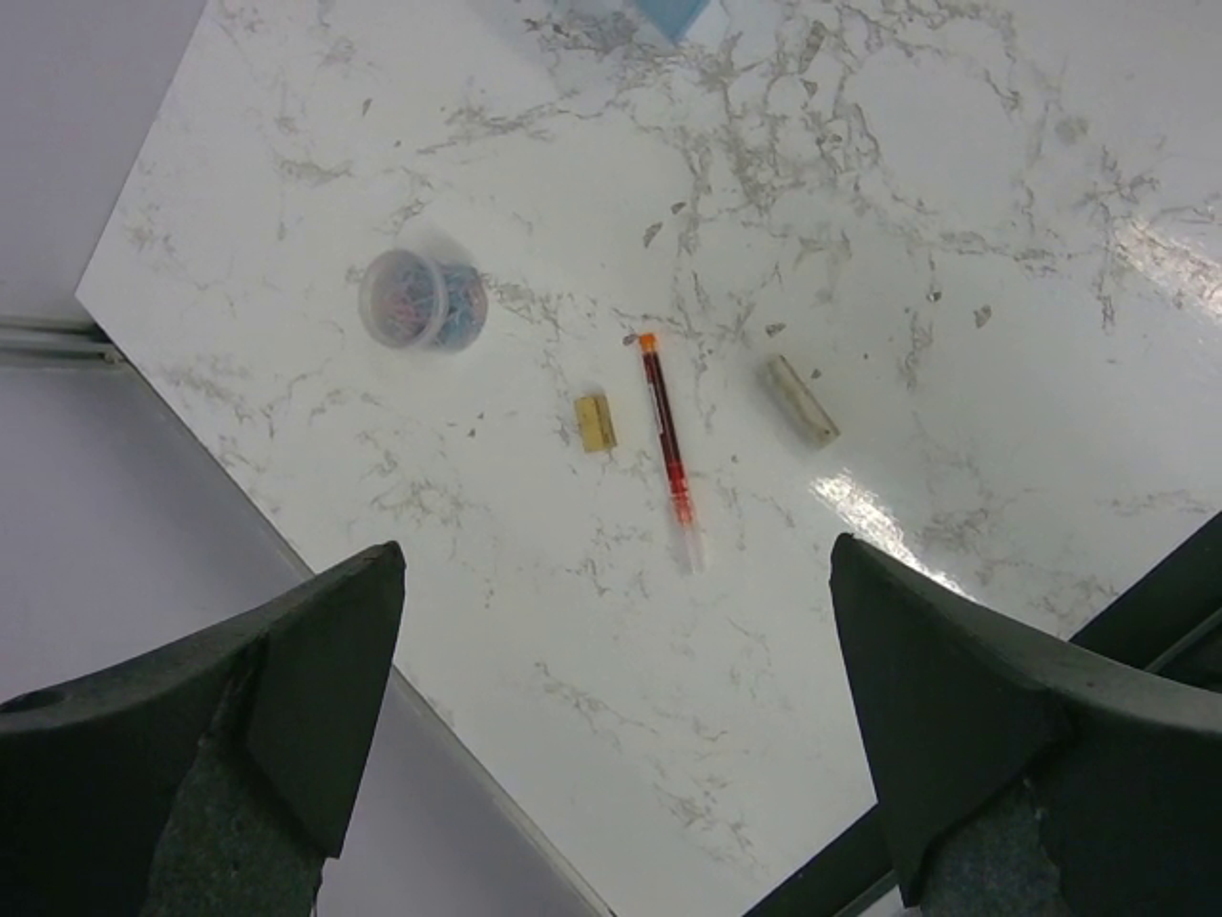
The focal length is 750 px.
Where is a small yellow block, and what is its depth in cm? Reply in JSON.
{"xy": [592, 409], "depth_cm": 43.6}
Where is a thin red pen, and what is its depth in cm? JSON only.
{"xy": [680, 495], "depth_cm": 43.4}
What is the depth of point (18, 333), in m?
0.602
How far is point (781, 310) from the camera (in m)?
0.409
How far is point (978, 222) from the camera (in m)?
0.369
